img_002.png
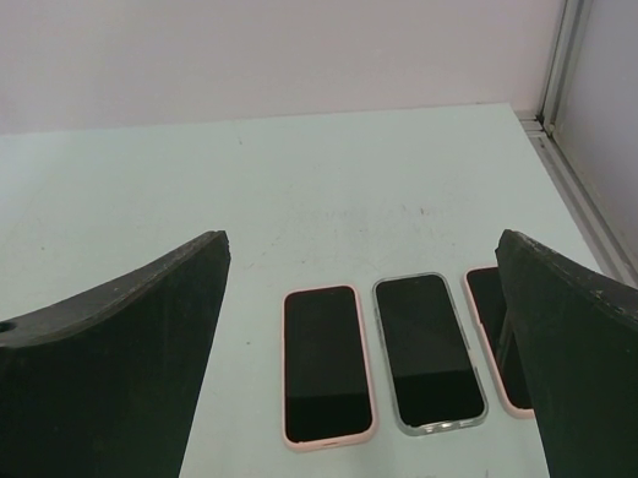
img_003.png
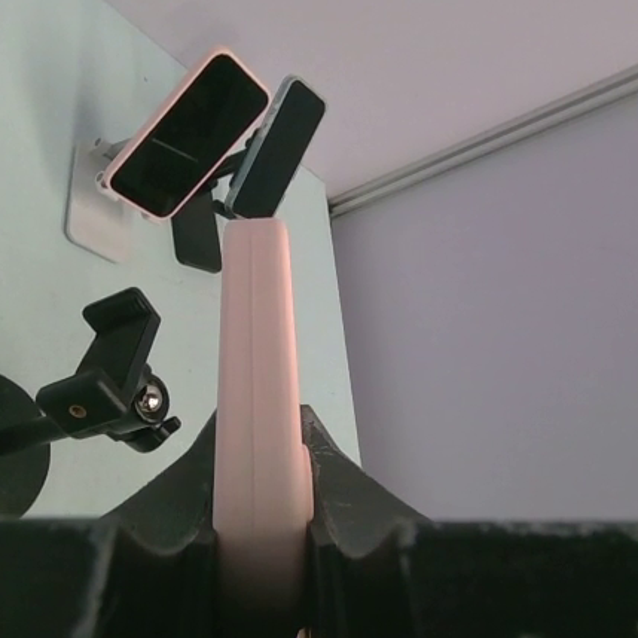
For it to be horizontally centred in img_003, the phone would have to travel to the right.
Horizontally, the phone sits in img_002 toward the right.
